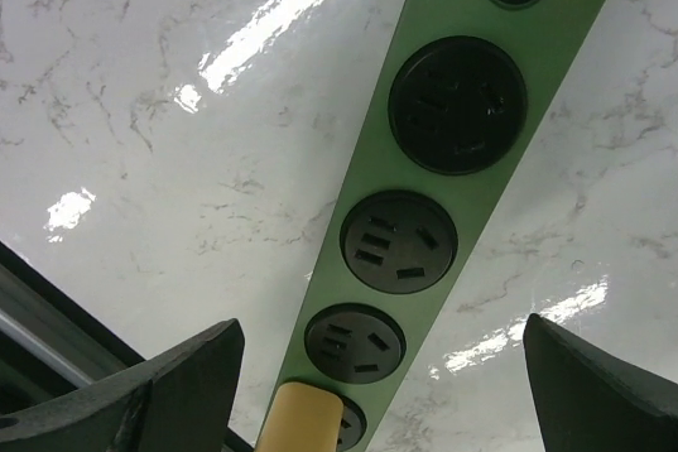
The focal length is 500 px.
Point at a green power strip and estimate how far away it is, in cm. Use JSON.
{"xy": [450, 3], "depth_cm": 11.9}
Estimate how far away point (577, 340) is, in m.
0.123
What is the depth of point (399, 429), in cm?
24.5
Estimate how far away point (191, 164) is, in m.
0.178
